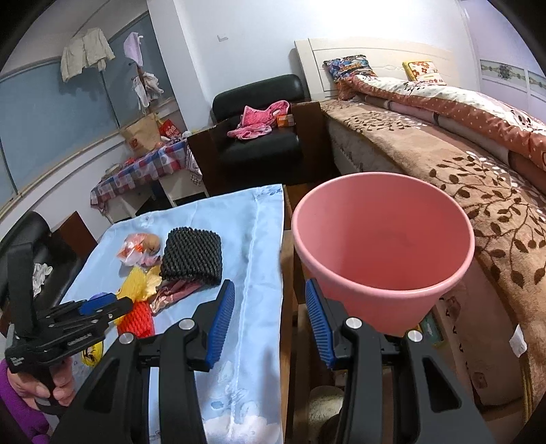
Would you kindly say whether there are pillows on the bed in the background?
Yes, there are
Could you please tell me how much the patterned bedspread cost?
Can't tell from the photo
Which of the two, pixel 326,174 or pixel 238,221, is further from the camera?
Pixel 326,174 is deeper.
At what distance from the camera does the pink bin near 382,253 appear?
It's roughly 0.35m from the lens.
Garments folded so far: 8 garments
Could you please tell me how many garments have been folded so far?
So far, 8 garments have been folded.
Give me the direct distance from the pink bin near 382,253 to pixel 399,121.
That's roughly 0.55m.
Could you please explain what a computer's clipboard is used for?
It temporarily holds copied or cut content so that it can be pasted elsewhere.
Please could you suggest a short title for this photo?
Cluttered bedroom with a large round tub
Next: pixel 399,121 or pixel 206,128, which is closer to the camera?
The closer one is pixel 399,121.
